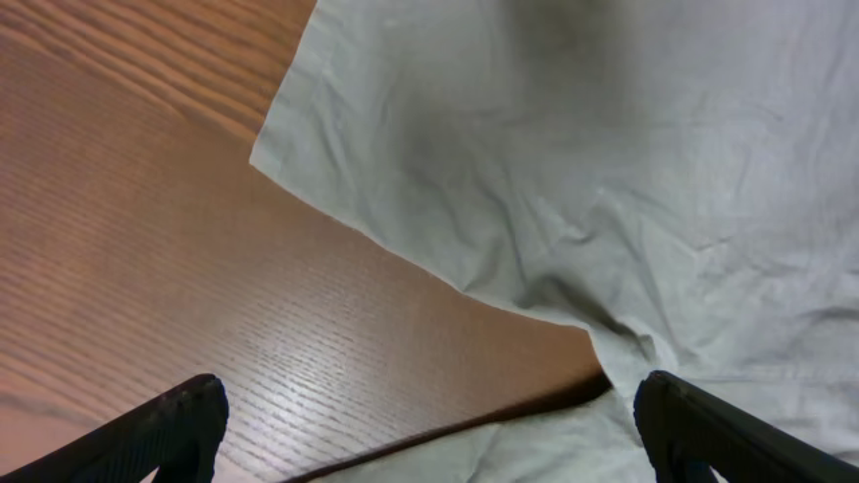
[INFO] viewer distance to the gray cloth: 277 mm
